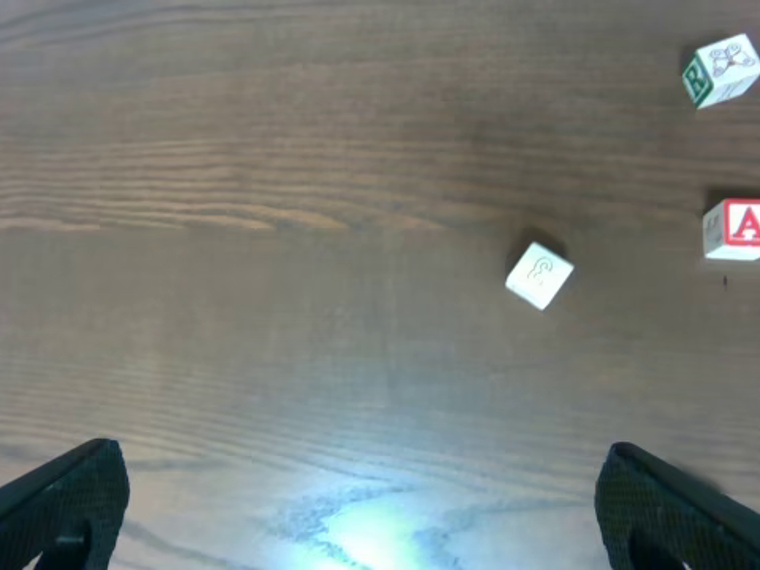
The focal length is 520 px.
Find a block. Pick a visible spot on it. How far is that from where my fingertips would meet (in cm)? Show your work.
Where the fingertips would meet: pixel (351, 467), depth ≈ 9.5 cm
Block: pixel (724, 70), depth ≈ 32.6 cm
Forward = object depth − fingertip depth = 32.6 − 9.5 = 23.1 cm
Right of the fingertips ≈ 23.6 cm
Down from the fingertips ≈ -17.1 cm
Distance = √(forward² + right² + down²) = √(23.1² + 23.6² + (-17.1)²) = 37.2 cm
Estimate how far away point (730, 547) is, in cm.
6.2
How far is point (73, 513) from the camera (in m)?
0.079
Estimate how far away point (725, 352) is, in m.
0.323
